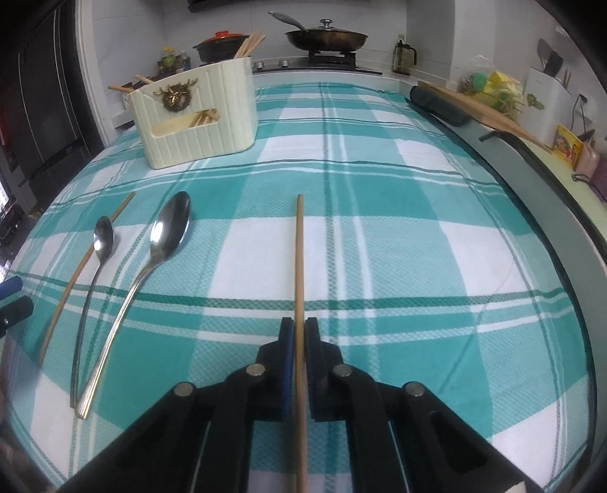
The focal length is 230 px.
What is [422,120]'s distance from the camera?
0.382 meters

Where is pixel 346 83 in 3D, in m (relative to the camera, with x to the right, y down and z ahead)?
(0.141, -0.532, 0.531)

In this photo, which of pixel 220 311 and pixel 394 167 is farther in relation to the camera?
pixel 394 167

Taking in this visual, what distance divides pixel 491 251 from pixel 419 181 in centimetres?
10.8

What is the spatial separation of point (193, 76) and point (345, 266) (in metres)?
0.259

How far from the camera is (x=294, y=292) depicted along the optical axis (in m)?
0.141

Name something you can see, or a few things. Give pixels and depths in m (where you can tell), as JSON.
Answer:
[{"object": "spoons", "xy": [170, 227], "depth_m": 0.162}, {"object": "lidded pan", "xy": [326, 36]}, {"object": "holder", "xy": [197, 117], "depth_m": 0.223}, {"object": "long wooden board", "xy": [489, 113]}]

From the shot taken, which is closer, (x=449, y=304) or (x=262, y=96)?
(x=449, y=304)

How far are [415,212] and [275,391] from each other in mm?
183

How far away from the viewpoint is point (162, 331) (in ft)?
0.414

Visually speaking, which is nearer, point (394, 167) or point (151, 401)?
point (151, 401)

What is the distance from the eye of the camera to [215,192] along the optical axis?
0.215 m

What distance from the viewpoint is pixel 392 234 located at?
170 millimetres

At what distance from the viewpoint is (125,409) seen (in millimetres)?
90

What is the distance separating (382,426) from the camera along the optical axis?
49 mm

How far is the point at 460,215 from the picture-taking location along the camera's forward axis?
0.602 ft

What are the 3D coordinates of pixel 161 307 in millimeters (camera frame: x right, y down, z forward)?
(-94, 31, 137)

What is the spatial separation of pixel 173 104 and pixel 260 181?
15.4cm
